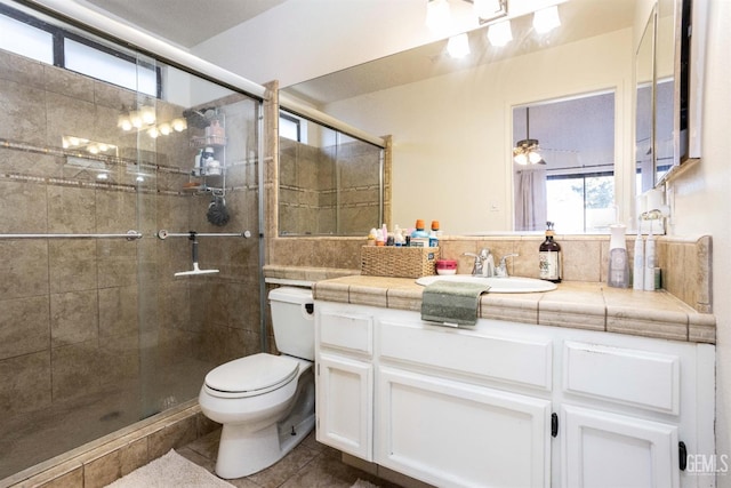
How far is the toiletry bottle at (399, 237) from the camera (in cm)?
160.2
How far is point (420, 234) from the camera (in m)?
1.571
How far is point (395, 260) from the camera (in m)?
1.513
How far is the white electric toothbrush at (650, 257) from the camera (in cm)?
110.9
